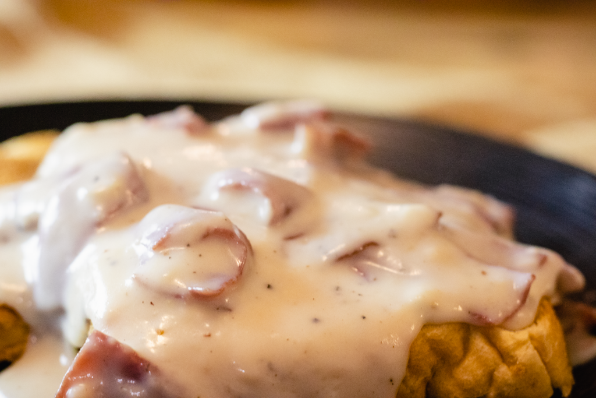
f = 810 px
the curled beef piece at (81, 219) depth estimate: 20.4 centimetres
